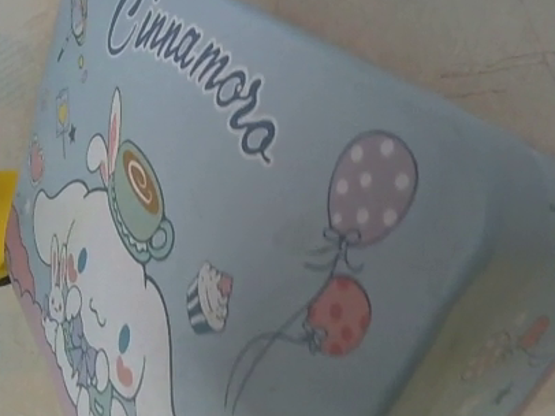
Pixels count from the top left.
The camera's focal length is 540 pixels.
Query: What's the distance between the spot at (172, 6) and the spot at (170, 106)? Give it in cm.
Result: 2.3
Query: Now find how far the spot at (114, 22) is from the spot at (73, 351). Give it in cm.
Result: 9.4
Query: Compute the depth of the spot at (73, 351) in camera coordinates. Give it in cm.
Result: 15.6
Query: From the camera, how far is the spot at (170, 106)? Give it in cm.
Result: 12.4
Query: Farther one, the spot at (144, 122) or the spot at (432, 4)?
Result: spot at (432, 4)
